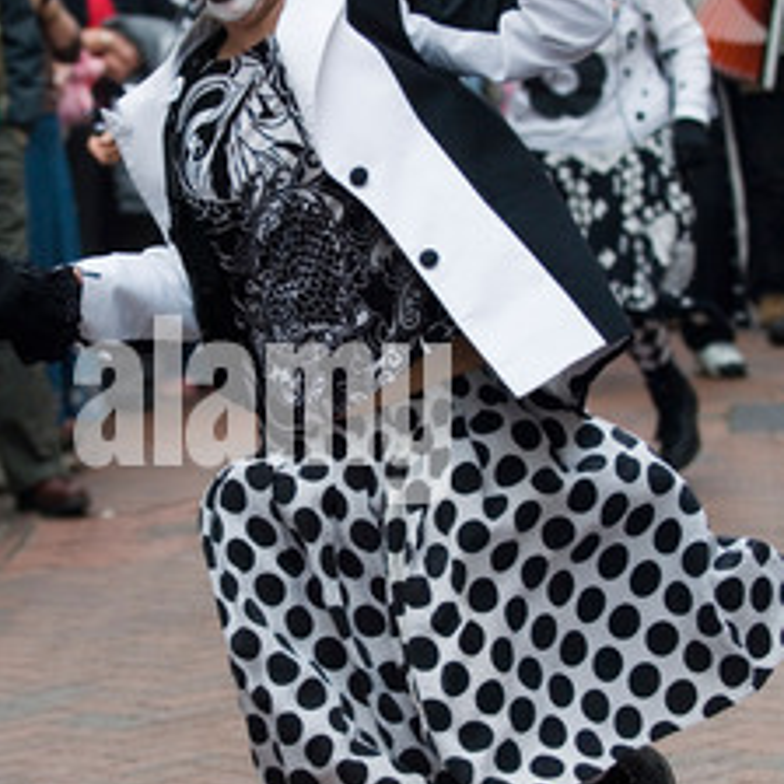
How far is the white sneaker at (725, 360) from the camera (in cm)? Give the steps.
Edges: (696, 359), (746, 360)
Physical size across the line of sight ≈ 17.9 cm
Size in the image = sqrt((746 - 696)^2 + (360 - 359)^2) = 50 px
Focal length ≈ 3470 px
Depth = focal length * physical size / size in the image = 3470 * 17.9 / 50 = 1242.3 cm
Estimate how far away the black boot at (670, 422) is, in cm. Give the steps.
Edges: (664, 361), (686, 469)
Physical size across the line of sight ≈ 32.3 cm
Size in the image = sqrt((686 - 664)^2 + (469 - 361)^2) = 110 px
Depth = focal length * physical size / size in the image = 3470 * 32.3 / 110 = 1018.9 cm
